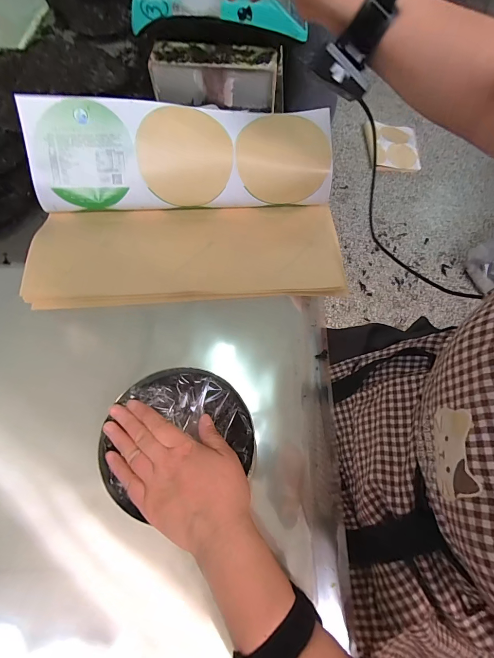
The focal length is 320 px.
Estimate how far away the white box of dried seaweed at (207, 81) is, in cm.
67.6
